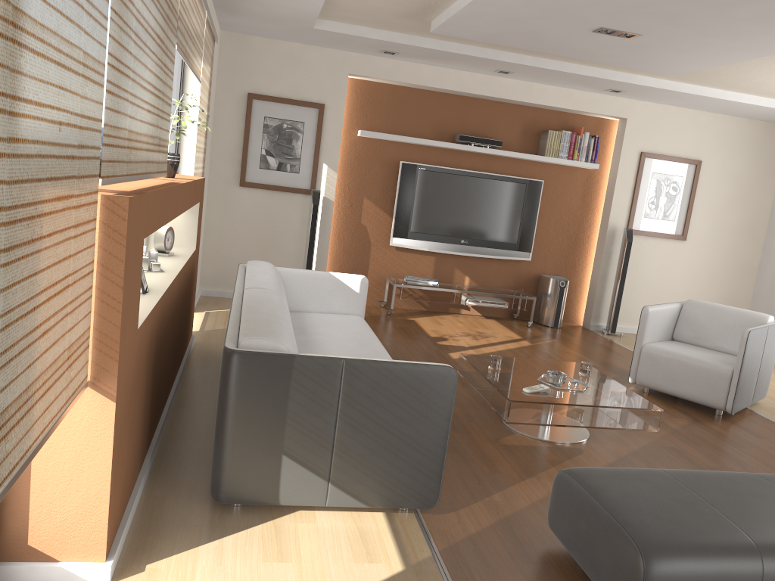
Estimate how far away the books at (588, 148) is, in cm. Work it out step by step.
Opposite edges: (591, 136), (585, 161)
Real span ~ 28.2 cm
Span in pixels = sqrt((591 - 585)**2 + (161 - 136)**2) = 26 px
Focal length ~ 670 px
Distance = focal length * real span / span in pixels = 670 * 28.2 / 26 = 726.7 cm
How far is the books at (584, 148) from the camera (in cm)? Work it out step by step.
Opposite edges: (586, 132), (581, 161)
Real span ~ 32.7 cm
Span in pixels = sqrt((586 - 581)**2 + (161 - 132)**2) = 29 px
Distance = focal length * real span / span in pixels = 670 * 32.7 / 29 = 755.5 cm
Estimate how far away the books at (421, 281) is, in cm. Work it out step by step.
Opposite edges: (404, 279), (438, 283)
Real span ~ 35.6 cm
Span in pixels = sqrt((438 - 404)**2 + (283 - 279)**2) = 34 px
Distance = focal length * real span / span in pixels = 670 * 35.6 / 34 = 701.5 cm
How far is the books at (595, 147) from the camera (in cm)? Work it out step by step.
Opposite edges: (597, 135), (593, 163)
Real span ~ 29.7 cm
Span in pixels = sqrt((597 - 593)**2 + (163 - 135)**2) = 28 px
Distance = focal length * real span / span in pixels = 670 * 29.7 / 28 = 710.7 cm
